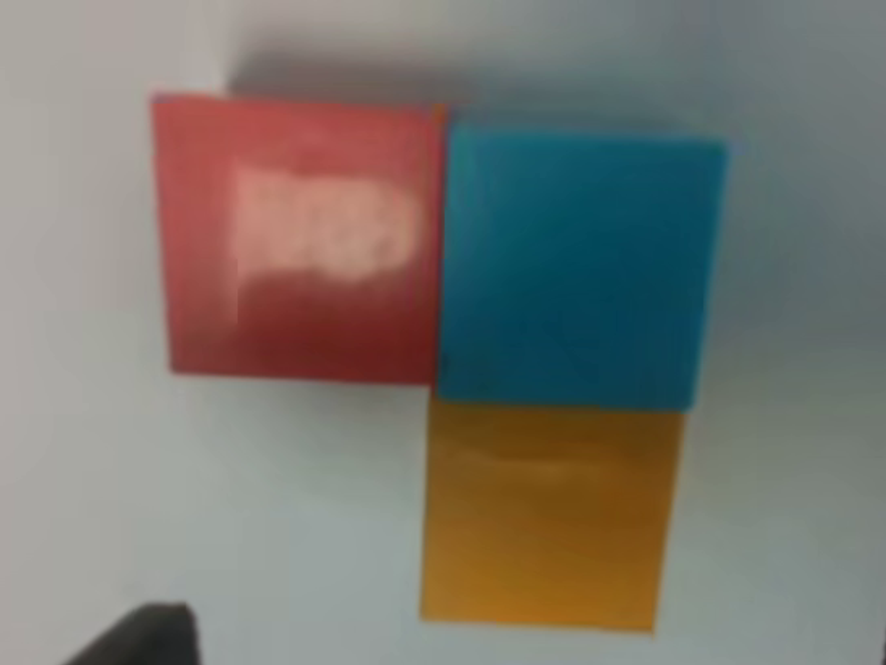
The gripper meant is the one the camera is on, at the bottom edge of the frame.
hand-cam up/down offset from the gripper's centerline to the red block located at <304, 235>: up by 1.6 in
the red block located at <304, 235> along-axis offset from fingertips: 1.6 in
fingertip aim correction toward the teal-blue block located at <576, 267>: right by 0.3 in, then up by 1.5 in
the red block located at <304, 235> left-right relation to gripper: left
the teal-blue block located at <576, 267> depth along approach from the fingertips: 1.4 in
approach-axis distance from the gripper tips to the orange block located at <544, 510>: 1.5 in
